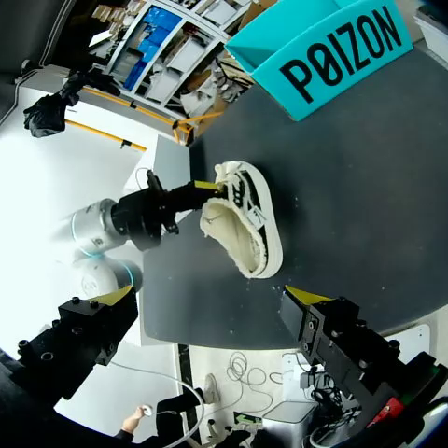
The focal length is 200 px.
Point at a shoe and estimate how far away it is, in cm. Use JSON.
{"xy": [242, 219], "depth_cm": 31.2}
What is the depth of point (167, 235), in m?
0.690
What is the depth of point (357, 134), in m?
0.240
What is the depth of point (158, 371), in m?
1.327
